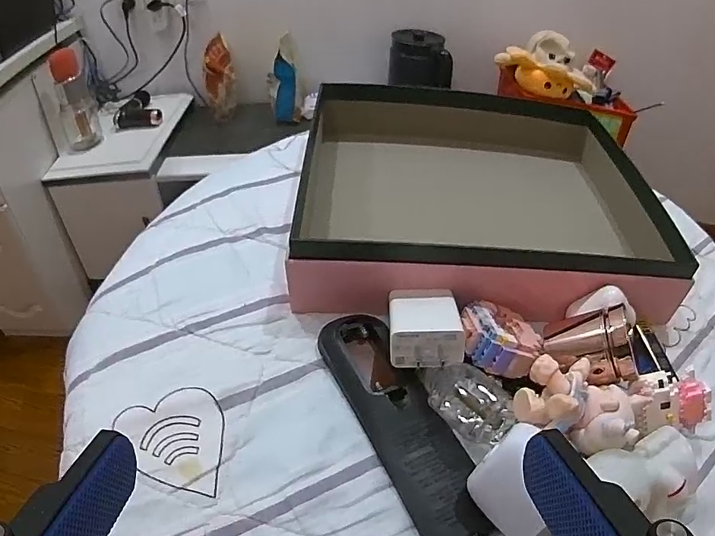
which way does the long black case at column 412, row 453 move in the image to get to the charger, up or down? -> Up
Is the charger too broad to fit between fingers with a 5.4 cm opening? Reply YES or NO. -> NO
